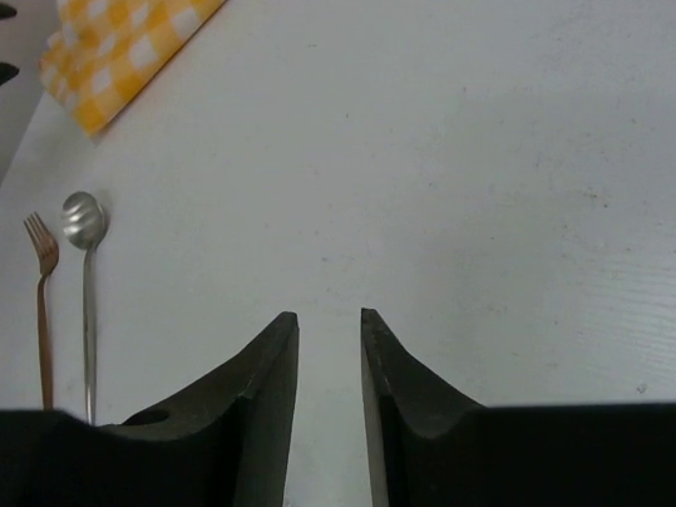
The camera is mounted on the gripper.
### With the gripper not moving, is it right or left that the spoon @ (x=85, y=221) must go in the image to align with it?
right

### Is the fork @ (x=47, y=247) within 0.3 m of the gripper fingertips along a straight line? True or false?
false

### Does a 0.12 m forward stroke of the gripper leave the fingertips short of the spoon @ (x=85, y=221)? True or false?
true

